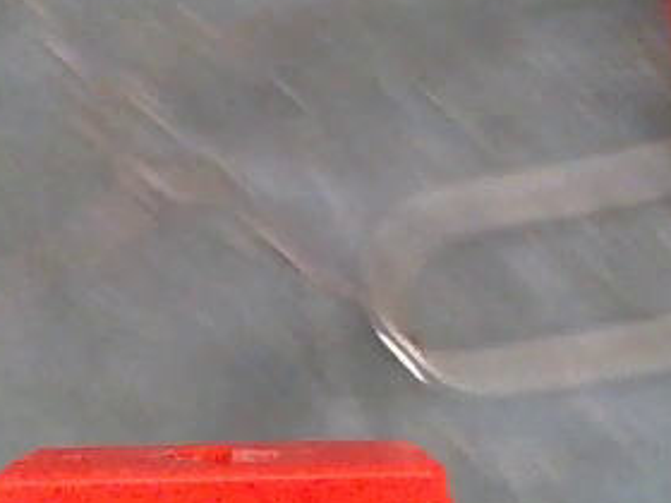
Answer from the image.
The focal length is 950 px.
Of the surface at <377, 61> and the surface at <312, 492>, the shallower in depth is the surface at <312, 492>.
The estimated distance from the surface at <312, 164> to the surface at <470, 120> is 2.7 centimetres.
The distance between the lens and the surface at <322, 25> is 16.2 centimetres.
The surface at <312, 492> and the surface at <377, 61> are 10.2 centimetres apart.
